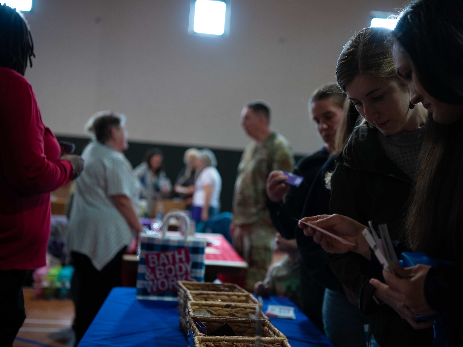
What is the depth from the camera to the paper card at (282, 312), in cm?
149.1
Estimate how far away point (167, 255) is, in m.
1.636
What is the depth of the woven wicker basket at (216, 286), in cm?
146.4
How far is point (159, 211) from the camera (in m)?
5.150
